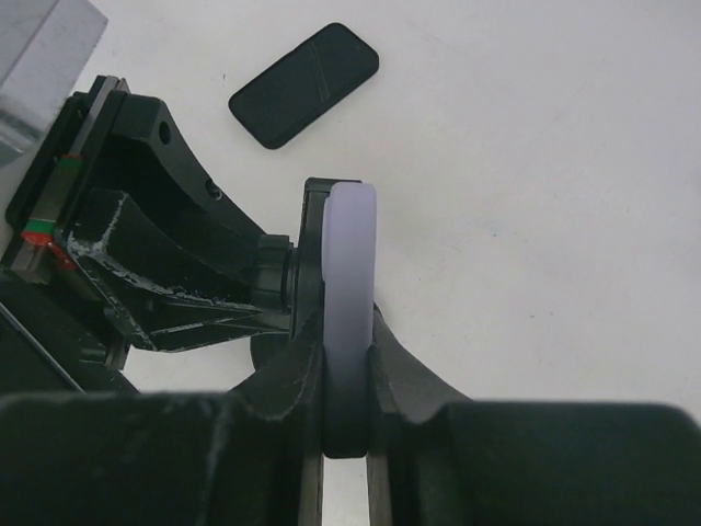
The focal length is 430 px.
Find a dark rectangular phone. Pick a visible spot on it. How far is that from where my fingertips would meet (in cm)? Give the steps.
Where the fingertips would meet: pixel (347, 319), depth ≈ 14.9 cm
Dark rectangular phone: pixel (330, 65), depth ≈ 43.0 cm
Forward = object depth − fingertip depth = 43.0 − 14.9 = 28.1 cm
Right of the fingertips ≈ -2.0 cm
Down from the fingertips ≈ -22.4 cm
Total distance = √(forward² + right² + down²) = √(28.1² + (-2.0)² + (-22.4)²) = 36.0 cm
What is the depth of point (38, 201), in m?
0.129
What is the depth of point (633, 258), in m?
0.371
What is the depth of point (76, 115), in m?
0.143
